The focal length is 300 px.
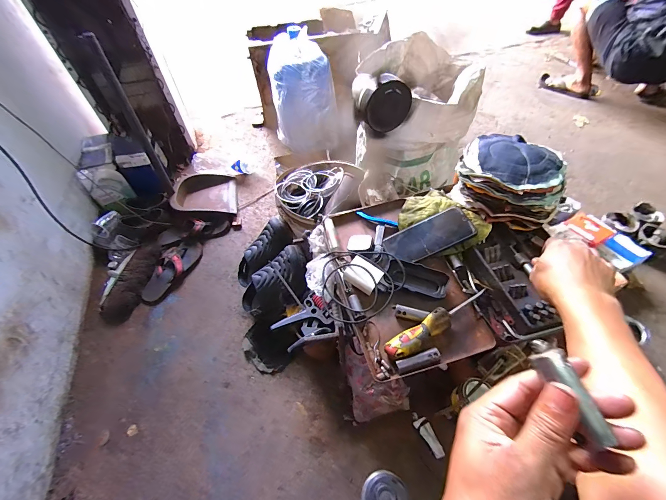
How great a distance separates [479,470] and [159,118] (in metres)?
1.468

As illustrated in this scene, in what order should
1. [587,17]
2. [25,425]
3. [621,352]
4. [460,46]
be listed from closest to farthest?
[621,352] < [25,425] < [587,17] < [460,46]

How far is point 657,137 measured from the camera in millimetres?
1397

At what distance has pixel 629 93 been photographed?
5.294ft

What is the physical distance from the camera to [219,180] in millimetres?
1326

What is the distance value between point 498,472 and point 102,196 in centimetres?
139.3

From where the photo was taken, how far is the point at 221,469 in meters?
0.696

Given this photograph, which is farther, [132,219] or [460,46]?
[460,46]

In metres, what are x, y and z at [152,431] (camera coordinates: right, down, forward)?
(-0.461, 0.464, 0.759)

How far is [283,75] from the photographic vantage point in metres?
1.171

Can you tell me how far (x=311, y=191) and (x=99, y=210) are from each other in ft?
2.976

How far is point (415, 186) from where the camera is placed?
2.909 feet

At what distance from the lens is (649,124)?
1436 mm

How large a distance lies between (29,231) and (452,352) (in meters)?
1.169

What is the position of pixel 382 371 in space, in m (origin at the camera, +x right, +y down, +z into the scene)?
(0.077, 0.189, 0.465)

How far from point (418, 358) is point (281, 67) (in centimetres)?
118.7

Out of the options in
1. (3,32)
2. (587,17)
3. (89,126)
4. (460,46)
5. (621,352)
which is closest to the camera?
(621,352)

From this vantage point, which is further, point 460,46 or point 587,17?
point 460,46

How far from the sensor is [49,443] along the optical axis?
721 mm

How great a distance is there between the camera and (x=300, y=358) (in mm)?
831

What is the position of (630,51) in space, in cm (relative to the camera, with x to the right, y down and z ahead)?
(132.3, -88.3, 132.2)

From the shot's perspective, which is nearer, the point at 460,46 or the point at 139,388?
the point at 139,388

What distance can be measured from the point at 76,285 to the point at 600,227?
63.78 inches
